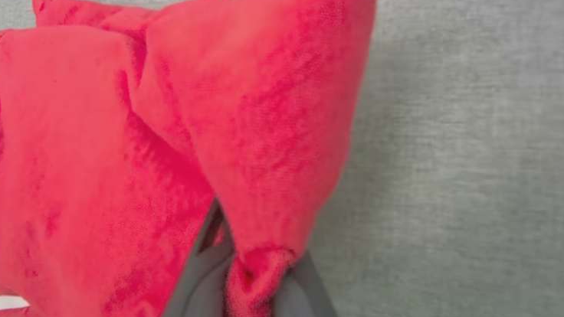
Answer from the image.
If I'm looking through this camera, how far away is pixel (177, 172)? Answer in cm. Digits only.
12.8
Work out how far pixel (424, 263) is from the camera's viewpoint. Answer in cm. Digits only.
13.7
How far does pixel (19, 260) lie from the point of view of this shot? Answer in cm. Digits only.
15.6
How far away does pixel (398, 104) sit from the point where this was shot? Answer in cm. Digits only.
14.6
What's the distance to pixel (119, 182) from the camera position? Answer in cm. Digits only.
13.4
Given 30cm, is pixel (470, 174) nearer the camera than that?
Yes.
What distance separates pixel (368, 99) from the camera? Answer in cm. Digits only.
14.8
